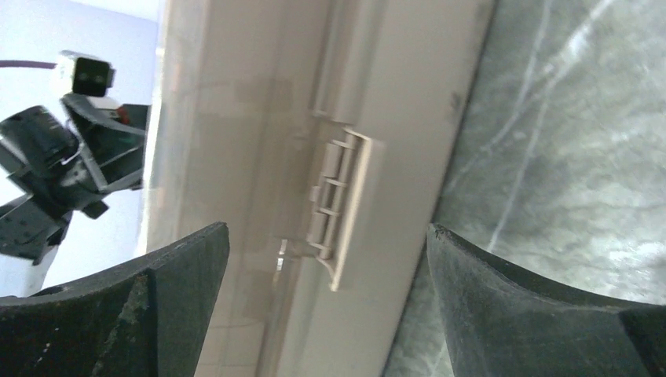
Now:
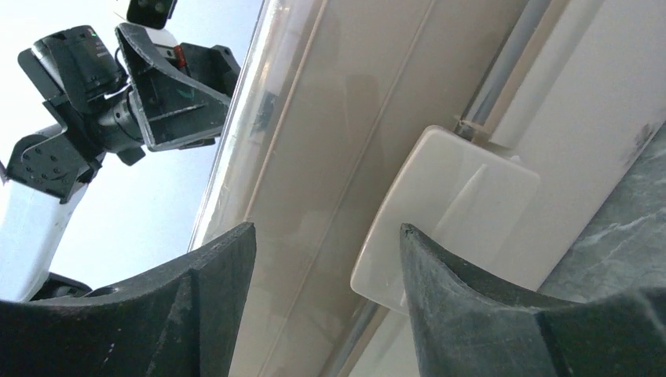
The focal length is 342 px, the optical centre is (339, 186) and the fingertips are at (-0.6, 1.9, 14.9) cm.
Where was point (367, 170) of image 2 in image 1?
[264, 168]
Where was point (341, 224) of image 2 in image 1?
[256, 226]
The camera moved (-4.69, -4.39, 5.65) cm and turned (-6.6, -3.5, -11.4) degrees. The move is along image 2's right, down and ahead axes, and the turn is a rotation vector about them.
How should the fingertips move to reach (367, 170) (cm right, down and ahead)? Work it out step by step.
Match in image 1: (264, 168)
Lens distortion: small
Without the rotation = (264, 168) rotated by (6.6, 3.5, 11.4) degrees = (294, 116)
Disparity in x = 294 - 367 = -73 px
Pixels from centre = 294 - 339 = -45 px
Depth = (focal length · move right - pixels from centre · move ahead) / disparity = (342 · (-4.69) - (-45) · 5.65) / (-73) = (-1603.98 - (-254.25)) / (-73) = -1349.73 / (-73) = 18.5 cm
Right of the camera = (x - centre x) · depth / focal length = (367 - 339) · 18.5 / 342 = 1.5 cm
Down from the camera = (y - centre y) · depth / focal length = (170 - 186) · 18.5 / 342 = -0.9 cm
From the fingertips = (right, down, depth) - fingertips = (1.5, -0.9, 18.5) - (-0.6, 1.9, 14.9) = (2.1, -2.8, 3.6) cm
Would the fingertips close on that exact spot? no
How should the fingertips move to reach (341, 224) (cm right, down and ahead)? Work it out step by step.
Match in image 1: (256, 226)
Lens distortion: small
Without the rotation = (256, 226) rotated by (6.6, 3.5, 11.4) degrees = (276, 172)
Disparity in x = 276 - 341 = -65 px
Pixels from centre = 276 - 339 = -63 px
Depth = (focal length · move right - pixels from centre · move ahead) / disparity = (342 · (-4.69) - (-63) · 5.65) / (-65) = (-1603.98 - (-355.95)) / (-65) = -1248.03 / (-65) = 19.2 cm
Right of the camera = (x - centre x) · depth / focal length = (341 - 339) · 19.2 / 342 = 0.1 cm
Down from the camera = (y - centre y) · depth / focal length = (224 - 186) · 19.2 / 342 = 2.1 cm
From the fingertips = (right, down, depth) - fingertips = (0.1, 2.1, 19.2) - (-0.6, 1.9, 14.9) = (0.7, 0.2, 4.3) cm
Would the fingertips close on that exact spot? no
